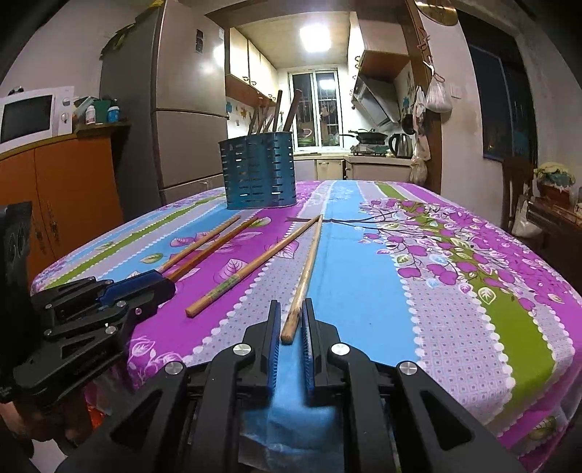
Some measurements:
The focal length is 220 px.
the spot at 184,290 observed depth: 17 cm.
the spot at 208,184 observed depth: 109 cm.
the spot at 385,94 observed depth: 168 cm.
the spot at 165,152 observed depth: 78 cm.
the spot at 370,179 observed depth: 150 cm.
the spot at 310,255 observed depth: 21 cm.
